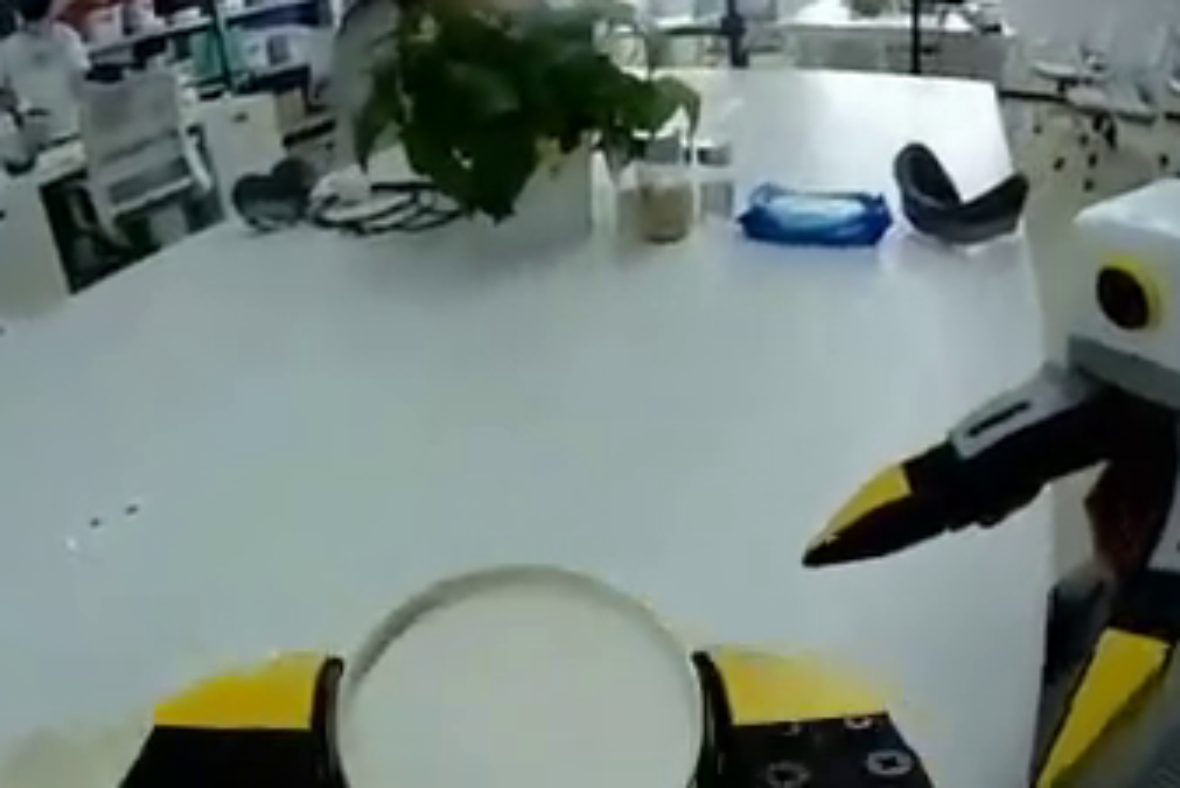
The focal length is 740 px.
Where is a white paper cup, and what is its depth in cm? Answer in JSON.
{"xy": [516, 716], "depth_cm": 8.7}
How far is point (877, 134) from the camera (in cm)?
117.9
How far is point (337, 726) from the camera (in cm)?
8.8
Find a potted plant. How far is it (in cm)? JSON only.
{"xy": [502, 103], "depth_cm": 74.3}
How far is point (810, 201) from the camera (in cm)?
82.5
